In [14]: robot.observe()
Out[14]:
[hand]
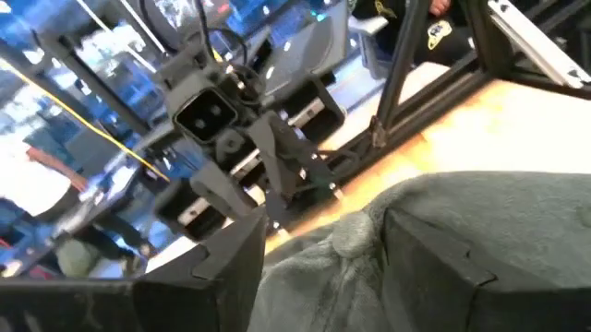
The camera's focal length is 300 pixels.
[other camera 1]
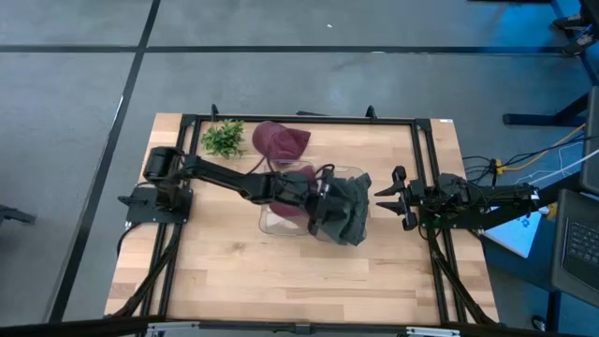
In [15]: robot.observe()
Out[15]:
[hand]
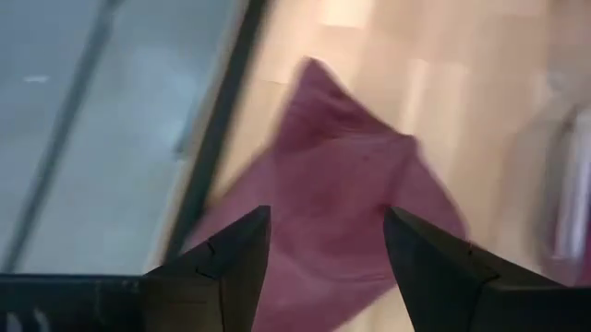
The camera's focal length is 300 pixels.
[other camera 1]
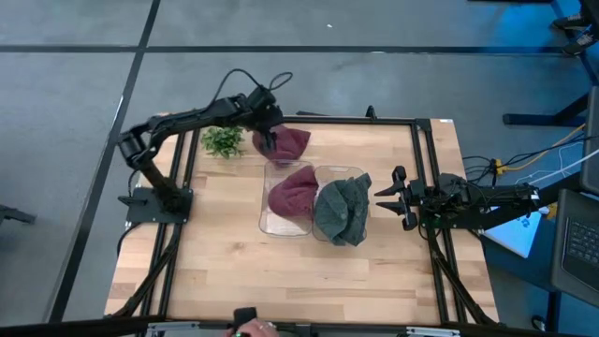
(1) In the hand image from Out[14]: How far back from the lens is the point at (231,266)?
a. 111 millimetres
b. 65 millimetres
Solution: b. 65 millimetres
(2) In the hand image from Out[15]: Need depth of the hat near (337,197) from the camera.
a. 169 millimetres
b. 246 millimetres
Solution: b. 246 millimetres
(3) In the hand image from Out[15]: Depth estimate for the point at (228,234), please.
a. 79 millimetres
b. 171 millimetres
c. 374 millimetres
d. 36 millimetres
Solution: a. 79 millimetres
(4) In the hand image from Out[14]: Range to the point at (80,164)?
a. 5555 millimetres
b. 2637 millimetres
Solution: b. 2637 millimetres
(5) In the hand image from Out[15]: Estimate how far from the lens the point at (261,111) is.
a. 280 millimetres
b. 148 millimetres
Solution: a. 280 millimetres
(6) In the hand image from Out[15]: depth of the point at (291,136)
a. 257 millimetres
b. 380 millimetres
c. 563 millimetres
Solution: a. 257 millimetres
